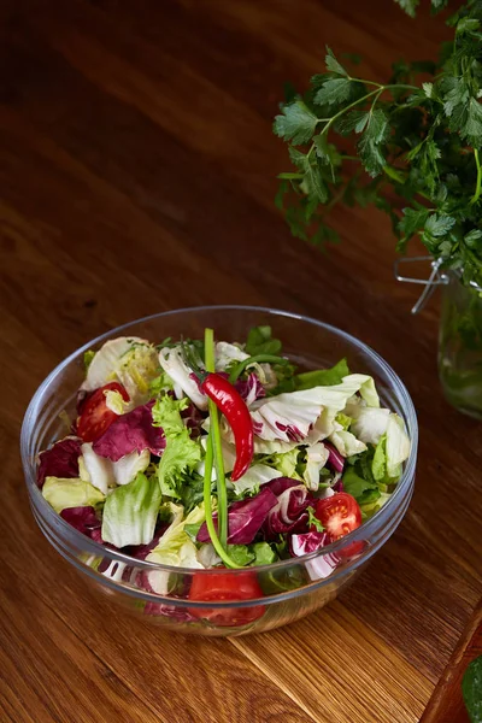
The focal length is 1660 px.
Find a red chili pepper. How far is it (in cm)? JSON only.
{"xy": [234, 418], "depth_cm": 95.1}
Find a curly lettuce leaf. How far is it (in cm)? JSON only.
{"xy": [307, 407], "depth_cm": 98.1}
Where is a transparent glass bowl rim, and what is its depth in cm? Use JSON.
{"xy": [259, 569], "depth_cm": 89.7}
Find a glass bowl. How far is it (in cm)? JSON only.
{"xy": [277, 577], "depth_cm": 90.7}
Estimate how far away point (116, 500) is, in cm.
95.1
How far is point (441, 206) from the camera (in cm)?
97.3
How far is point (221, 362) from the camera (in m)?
1.023
